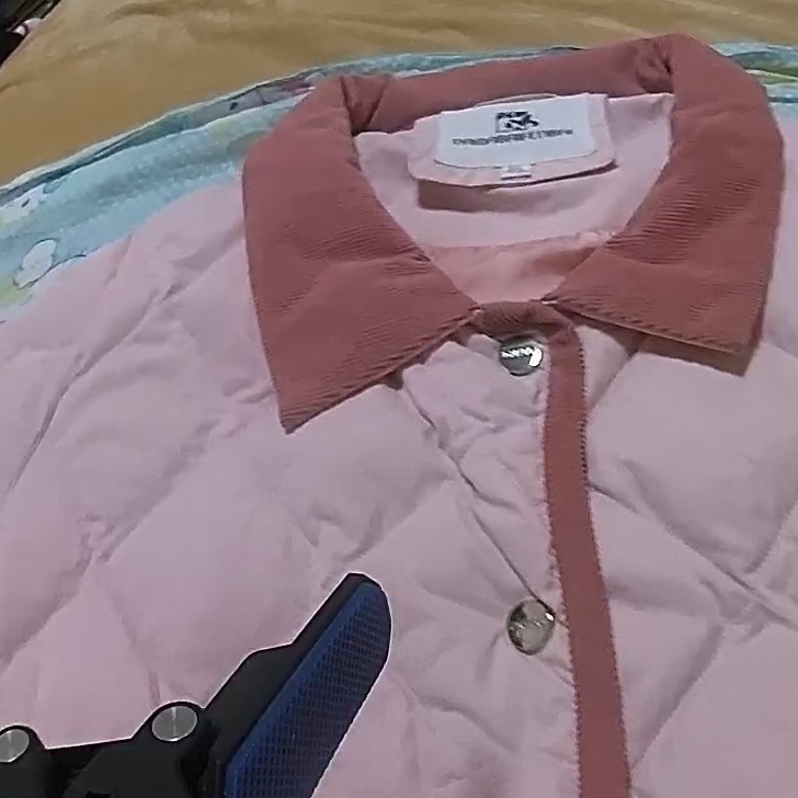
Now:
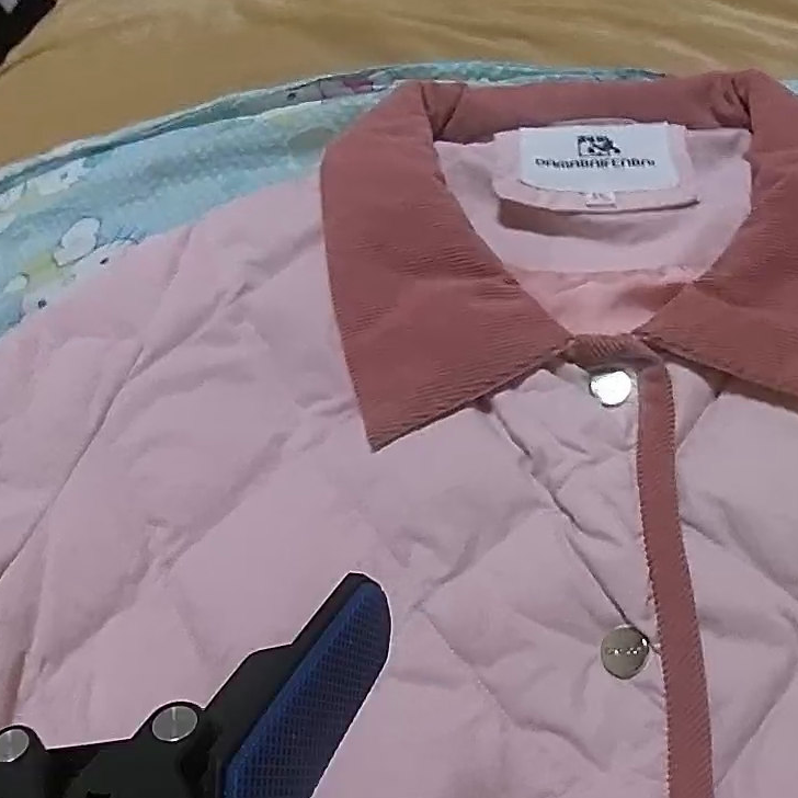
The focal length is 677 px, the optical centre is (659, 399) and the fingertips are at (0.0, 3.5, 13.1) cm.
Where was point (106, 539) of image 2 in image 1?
[49, 537]
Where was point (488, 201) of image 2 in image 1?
[407, 184]
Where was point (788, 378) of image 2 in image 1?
[700, 331]
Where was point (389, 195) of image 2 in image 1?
[305, 185]
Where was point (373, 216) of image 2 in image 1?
[289, 206]
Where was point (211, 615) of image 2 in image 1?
[138, 602]
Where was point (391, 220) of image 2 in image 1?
[307, 209]
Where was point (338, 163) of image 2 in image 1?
[259, 160]
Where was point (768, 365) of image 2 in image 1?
[680, 319]
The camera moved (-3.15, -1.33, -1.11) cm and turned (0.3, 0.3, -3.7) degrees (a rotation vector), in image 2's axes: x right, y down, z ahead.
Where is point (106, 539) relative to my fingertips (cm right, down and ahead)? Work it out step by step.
Same point in image 1: (49, 537)
Lens distortion: too large to triangulate
Depth by eye ≈ 18.3 cm
Right of the camera ≈ -20.3 cm
Down from the camera ≈ 5.2 cm
From the fingertips = (right, down, depth) − fingertips = (-20.3, 5.2, 18.3) − (0.0, 3.5, 13.1) = (-20.3, 1.7, 5.2) cm
Would closing now pinch that exact spot? no
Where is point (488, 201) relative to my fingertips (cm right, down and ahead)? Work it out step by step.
Same point in image 1: (407, 184)
Lens distortion: too large to triangulate
Depth by eye ≈ 29.6 cm
Right of the camera ≈ -7.9 cm
Down from the camera ≈ -9.2 cm
From the fingertips = (right, down, depth) − fingertips = (-7.9, -9.2, 29.6) − (0.0, 3.5, 13.1) = (-7.9, -12.7, 16.5) cm
Would closing now pinch that exact spot? no
